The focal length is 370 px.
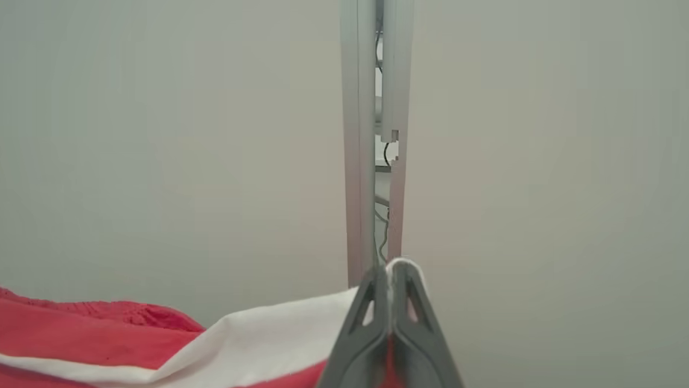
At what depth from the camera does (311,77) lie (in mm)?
453

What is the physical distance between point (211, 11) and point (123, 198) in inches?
11.32

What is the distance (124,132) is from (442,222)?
1.445 ft

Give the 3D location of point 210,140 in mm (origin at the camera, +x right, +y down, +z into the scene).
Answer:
(-170, -66, 504)

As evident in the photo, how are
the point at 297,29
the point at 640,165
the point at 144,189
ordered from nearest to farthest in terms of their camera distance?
1. the point at 640,165
2. the point at 297,29
3. the point at 144,189

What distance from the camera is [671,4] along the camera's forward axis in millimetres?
331

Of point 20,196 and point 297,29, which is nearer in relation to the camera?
point 297,29

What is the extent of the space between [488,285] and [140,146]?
0.497m

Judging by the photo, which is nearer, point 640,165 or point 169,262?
point 640,165

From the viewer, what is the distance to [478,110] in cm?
40.6

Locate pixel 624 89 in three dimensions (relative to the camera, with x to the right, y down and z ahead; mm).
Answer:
(283, -107, 355)

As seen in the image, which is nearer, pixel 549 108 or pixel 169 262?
pixel 549 108

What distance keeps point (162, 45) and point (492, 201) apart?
0.443 metres

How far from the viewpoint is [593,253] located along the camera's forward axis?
389 millimetres

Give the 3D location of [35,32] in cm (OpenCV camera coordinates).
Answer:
(-40.7, -21.1, 54.4)

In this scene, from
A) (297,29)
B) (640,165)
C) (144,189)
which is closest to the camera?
(640,165)

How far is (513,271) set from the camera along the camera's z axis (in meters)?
0.423

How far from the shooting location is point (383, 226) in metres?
0.465

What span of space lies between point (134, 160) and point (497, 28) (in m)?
0.488

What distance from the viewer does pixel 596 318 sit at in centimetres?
39.9

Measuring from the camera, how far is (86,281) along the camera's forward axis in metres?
0.622

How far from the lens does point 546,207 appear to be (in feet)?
1.306

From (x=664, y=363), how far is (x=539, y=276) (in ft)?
0.627
